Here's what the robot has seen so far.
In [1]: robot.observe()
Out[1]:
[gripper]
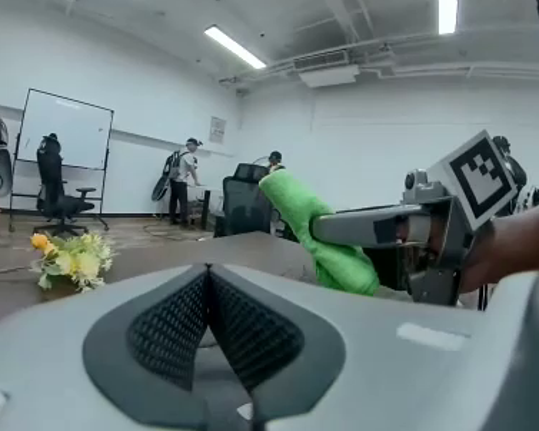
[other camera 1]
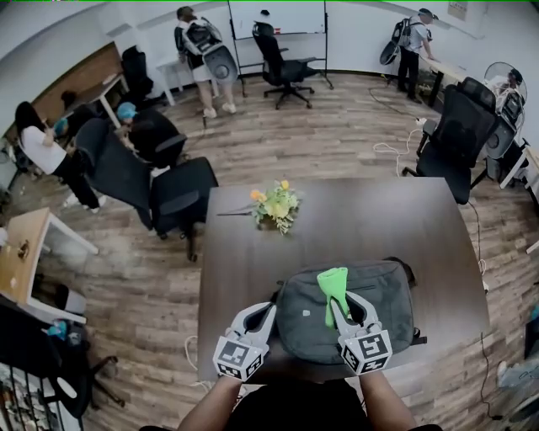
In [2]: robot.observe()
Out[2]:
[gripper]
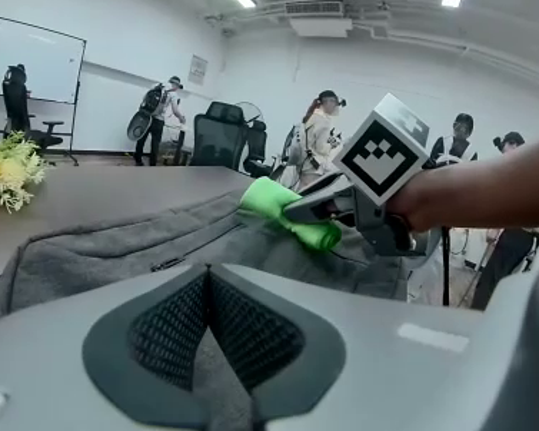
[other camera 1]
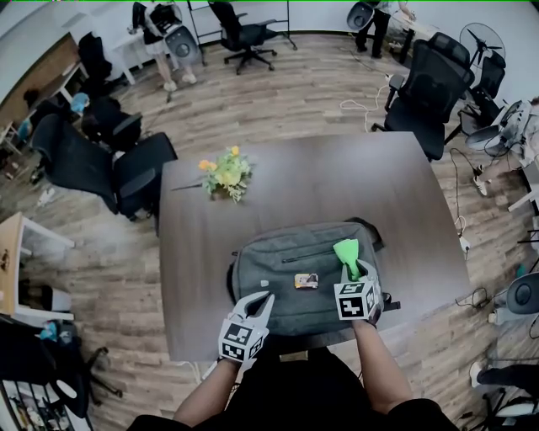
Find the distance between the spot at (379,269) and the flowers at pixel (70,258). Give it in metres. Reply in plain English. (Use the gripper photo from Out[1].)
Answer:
Just about 0.50m.
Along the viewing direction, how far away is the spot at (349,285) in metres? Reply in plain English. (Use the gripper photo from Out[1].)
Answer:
0.21m, roughly.
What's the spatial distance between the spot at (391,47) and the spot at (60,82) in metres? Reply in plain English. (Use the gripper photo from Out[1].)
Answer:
4.53m
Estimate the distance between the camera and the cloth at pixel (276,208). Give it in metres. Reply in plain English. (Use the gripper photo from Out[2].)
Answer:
Looks like 0.32m.
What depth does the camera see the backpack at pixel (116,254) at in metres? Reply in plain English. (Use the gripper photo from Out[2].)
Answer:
I'd estimate 0.20m.
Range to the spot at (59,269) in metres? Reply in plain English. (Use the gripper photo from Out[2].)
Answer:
Its depth is about 0.13m.
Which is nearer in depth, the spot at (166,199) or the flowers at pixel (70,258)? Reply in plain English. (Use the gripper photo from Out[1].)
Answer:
The flowers at pixel (70,258) are the nearer one.
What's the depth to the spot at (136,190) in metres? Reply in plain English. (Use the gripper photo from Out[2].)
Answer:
About 0.46m from the camera.
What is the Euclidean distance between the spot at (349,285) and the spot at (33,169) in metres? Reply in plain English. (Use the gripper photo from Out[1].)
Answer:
The distance is about 3.22m.
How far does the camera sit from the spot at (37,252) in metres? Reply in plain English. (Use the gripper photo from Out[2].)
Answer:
0.12m, roughly.
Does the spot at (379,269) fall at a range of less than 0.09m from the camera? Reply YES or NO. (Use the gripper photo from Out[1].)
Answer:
NO
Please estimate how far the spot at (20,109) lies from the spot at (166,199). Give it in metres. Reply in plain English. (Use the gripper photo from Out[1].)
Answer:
Approximately 2.72m.
